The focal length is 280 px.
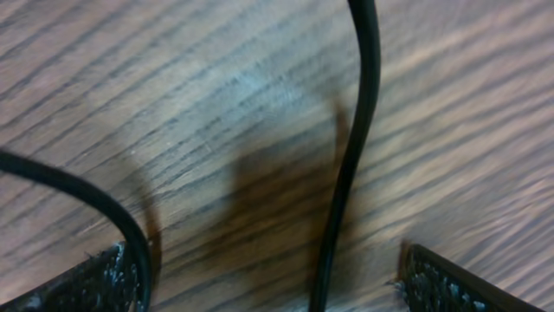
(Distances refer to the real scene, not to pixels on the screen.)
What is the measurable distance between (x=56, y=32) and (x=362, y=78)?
108 millimetres

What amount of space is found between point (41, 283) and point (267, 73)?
109mm

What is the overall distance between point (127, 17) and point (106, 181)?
2.27 inches

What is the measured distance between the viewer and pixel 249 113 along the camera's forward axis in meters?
0.10

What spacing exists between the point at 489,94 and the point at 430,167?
1.35 inches

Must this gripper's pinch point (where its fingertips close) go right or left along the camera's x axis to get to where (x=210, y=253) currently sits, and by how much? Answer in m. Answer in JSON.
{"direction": "left", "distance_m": 0.022}

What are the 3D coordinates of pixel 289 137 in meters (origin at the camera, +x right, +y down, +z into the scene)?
(0.005, -0.006, 0.099)

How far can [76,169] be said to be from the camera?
98mm

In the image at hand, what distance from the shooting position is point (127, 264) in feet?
0.27

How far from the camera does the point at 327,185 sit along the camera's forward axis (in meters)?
0.10

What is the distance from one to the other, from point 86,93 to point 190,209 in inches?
2.14

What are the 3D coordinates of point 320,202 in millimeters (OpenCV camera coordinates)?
(16, 17, 100)

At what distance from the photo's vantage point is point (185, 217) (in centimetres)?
9.9

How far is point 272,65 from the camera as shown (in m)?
0.10

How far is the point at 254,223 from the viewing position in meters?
0.10

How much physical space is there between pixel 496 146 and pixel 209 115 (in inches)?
4.10

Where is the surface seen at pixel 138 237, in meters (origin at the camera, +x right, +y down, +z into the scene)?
(-0.048, 0.029, 0.099)

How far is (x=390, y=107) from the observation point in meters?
0.10

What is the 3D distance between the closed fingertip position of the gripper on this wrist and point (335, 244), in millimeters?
23

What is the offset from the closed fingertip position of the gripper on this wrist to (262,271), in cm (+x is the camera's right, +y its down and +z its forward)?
(-0.4, 0.7, 0.5)

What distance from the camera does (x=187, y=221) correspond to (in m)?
0.10
